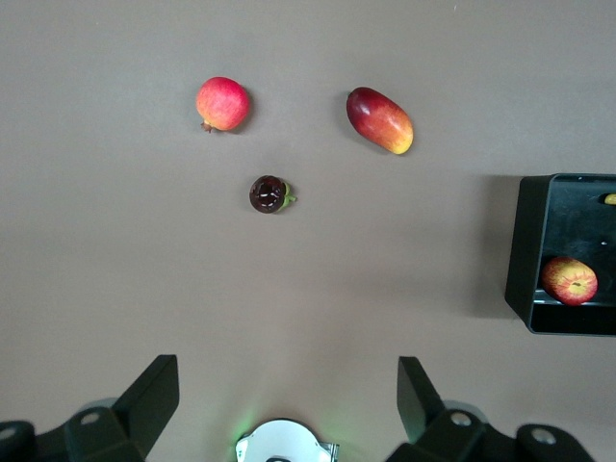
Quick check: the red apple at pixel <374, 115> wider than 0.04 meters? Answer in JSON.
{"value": true}

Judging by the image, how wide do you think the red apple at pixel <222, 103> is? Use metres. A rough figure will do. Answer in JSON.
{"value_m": 0.08}

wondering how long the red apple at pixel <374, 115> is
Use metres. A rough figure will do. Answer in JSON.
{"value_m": 0.12}

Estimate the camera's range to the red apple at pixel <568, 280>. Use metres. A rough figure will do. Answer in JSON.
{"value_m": 0.58}

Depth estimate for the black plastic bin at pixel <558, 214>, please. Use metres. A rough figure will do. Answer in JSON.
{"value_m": 0.62}

